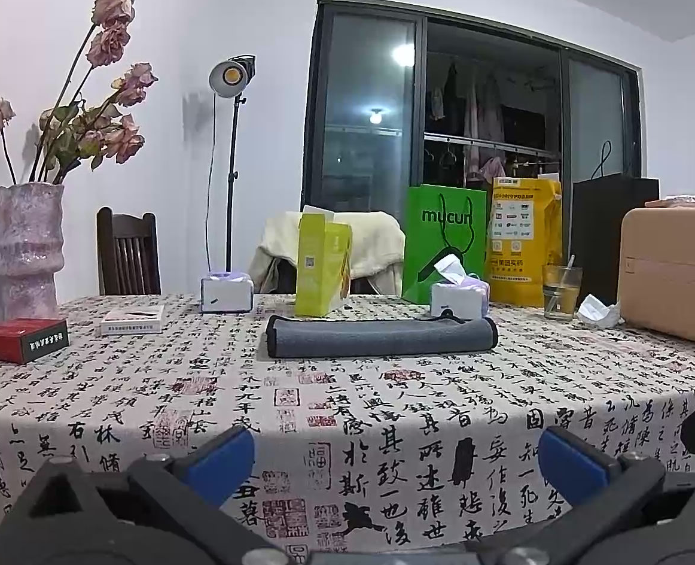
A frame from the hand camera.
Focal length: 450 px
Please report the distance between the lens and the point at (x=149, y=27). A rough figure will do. 129 centimetres
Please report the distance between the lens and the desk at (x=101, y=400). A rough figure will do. 36 centimetres
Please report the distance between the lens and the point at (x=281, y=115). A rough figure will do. 232 centimetres
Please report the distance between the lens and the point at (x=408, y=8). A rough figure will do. 236 centimetres
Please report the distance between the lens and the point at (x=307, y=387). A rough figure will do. 42 centimetres
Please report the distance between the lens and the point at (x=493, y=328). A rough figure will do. 57 centimetres
